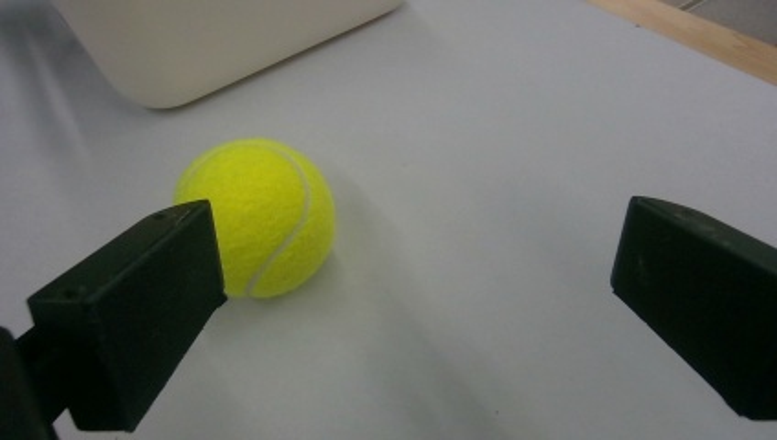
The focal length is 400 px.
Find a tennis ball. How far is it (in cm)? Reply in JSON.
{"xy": [261, 182], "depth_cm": 14.7}
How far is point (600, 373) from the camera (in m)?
0.167
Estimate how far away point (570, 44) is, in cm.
31.4
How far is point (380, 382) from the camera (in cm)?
16.6
